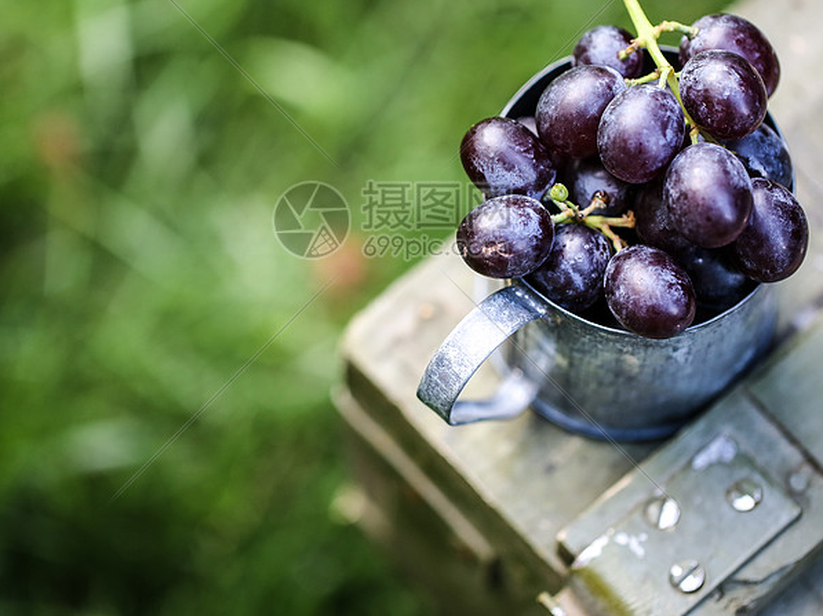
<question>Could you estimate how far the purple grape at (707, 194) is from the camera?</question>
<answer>Approximately 45.7 centimetres.</answer>
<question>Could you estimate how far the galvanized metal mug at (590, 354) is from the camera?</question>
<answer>Approximately 50.8 centimetres.</answer>
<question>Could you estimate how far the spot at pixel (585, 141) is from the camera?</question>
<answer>Approximately 49.1 centimetres.</answer>
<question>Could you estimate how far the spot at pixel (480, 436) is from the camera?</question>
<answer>Approximately 58.6 centimetres.</answer>
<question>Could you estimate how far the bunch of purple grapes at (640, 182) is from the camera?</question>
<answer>Approximately 48.4 centimetres.</answer>
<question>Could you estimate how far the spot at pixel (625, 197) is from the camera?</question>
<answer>Approximately 50.4 centimetres.</answer>
